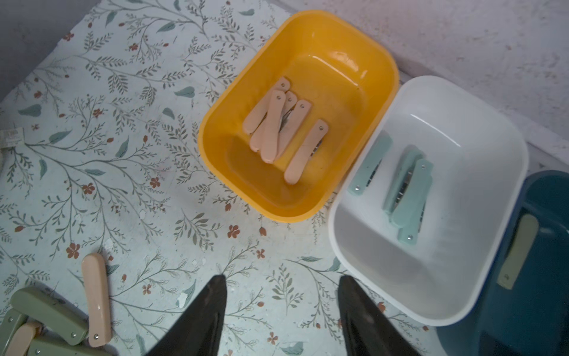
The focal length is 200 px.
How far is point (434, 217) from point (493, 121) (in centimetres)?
13.1

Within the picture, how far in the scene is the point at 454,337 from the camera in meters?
0.217

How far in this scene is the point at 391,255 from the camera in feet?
0.882

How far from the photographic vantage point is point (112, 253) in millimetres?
263

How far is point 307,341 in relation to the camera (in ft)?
0.819

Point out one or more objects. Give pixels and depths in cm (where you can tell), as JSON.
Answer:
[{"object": "olive knife", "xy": [519, 249]}, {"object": "white box", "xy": [334, 234], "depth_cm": 20.9}, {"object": "dark blue box", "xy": [548, 278]}, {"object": "yellow box", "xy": [204, 144], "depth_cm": 22.8}]

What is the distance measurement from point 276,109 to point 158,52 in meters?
0.218

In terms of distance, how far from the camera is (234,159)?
290mm

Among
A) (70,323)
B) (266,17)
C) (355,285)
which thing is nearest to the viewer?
(355,285)

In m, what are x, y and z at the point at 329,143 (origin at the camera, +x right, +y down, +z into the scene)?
(0.071, -0.043, 0.299)

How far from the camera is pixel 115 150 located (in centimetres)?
29.0

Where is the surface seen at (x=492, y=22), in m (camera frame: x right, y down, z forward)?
(0.259, -0.172, 0.243)

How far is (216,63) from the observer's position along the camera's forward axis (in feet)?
1.056

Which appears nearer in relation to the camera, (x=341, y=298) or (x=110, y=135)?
(x=341, y=298)

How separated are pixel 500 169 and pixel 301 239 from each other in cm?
25.9

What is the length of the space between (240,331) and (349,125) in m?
0.301

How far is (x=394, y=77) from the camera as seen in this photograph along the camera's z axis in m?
0.246

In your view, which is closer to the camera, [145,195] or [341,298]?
[341,298]
